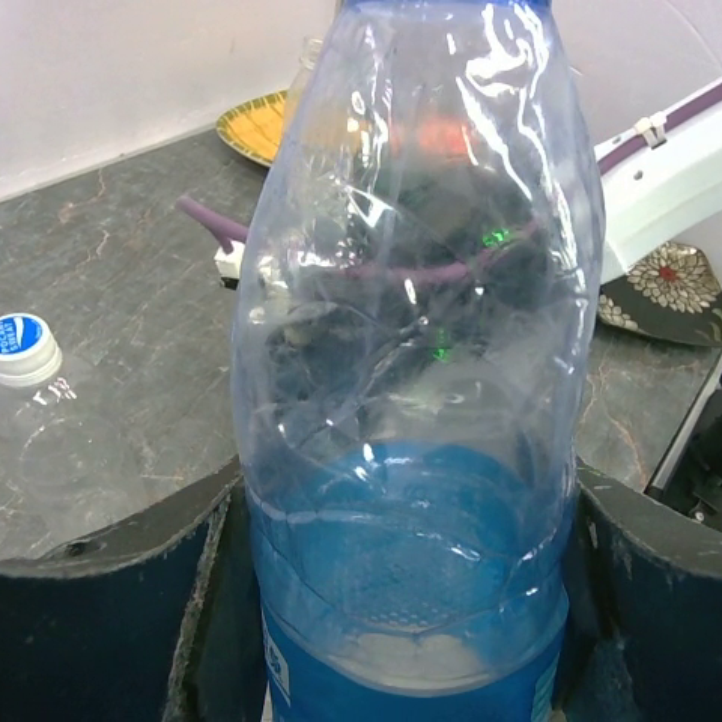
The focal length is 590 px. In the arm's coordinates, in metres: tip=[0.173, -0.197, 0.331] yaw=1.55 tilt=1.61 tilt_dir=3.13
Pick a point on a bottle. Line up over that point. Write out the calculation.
Bottle: pixel (372, 605)
Where the gripper would land: (409, 436)
Offset right in the picture ≈ -0.012 m
Offset up in the picture ≈ -0.055 m
Picture right, in the arm's axes = (cos(yaw), sin(yaw)) = (cos(1.55), sin(1.55)) = (0.021, 1.000)
Picture up, in the arm's axes = (-sin(yaw), cos(yaw)) = (-1.000, 0.021)
Move = offset right · picture right + offset up · picture up = -0.012 · (0.021, 1.000) + (-0.055) · (-1.000, 0.021) = (0.055, -0.013) m
Goal = tip + move = (0.173, -0.197) + (0.055, -0.013) = (0.228, -0.210) m
Length of the move = √(0.055² + (-0.013)²) = 0.057 m
Lined up to begin with (within 0.02 m)? 0.057 ≥ 0.02, so no
